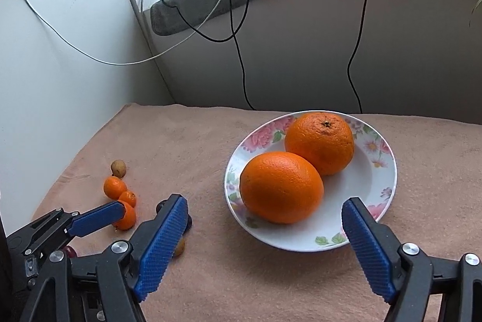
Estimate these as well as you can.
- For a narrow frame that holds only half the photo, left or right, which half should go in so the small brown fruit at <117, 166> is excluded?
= right
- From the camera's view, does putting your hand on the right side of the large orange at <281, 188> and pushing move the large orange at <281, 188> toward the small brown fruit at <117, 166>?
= yes
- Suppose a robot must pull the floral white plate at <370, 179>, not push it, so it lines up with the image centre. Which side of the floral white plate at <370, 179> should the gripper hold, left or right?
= left
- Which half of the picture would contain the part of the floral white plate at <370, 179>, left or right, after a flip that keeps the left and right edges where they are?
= right
